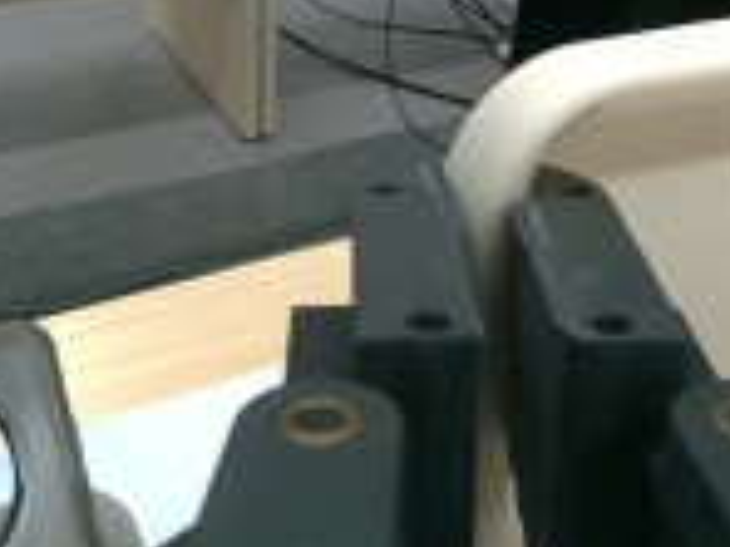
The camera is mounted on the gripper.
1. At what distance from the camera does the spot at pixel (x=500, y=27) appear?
Depth: 214.0 centimeters.
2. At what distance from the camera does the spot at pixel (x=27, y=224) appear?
Depth: 171.2 centimeters.
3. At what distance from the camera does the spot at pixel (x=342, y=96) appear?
Depth: 211.3 centimeters.
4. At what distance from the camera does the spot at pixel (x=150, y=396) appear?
Depth: 48.1 centimeters.
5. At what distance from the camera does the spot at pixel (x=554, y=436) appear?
Depth: 8.0 centimeters.
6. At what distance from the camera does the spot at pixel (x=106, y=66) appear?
Depth: 217.3 centimeters.
